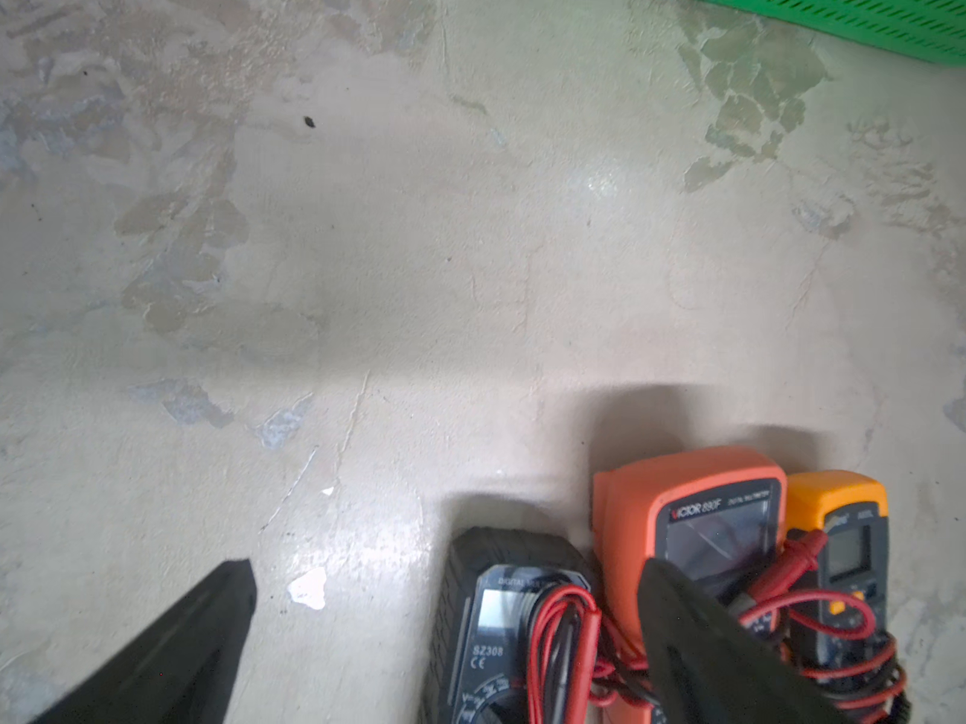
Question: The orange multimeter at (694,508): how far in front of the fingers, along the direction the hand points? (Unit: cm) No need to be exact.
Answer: 6 cm

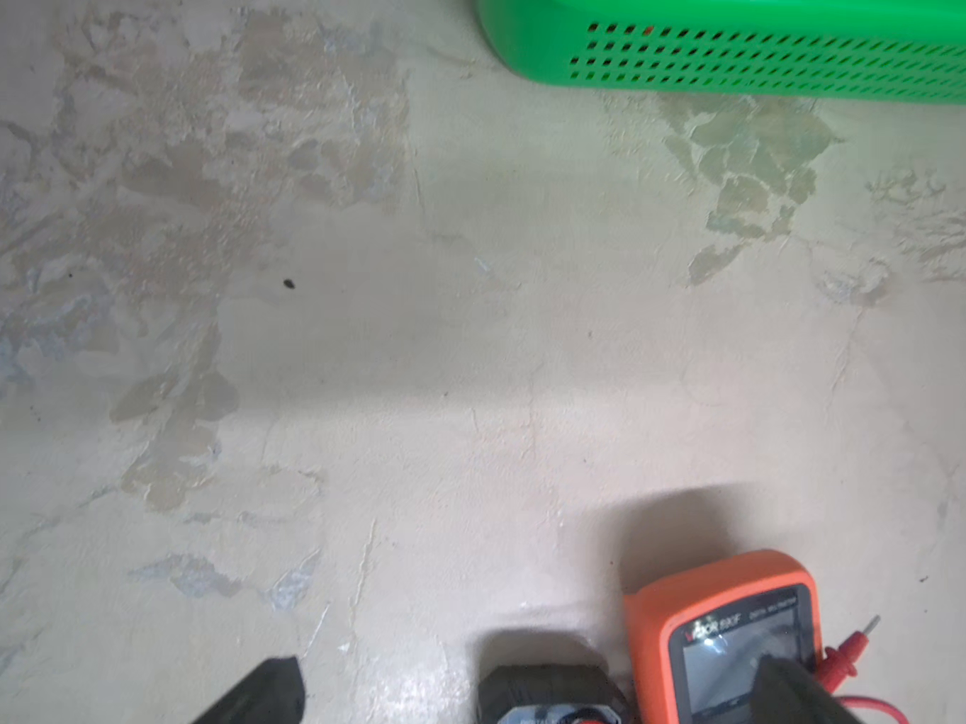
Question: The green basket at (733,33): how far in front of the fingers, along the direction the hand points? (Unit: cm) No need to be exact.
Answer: 16 cm

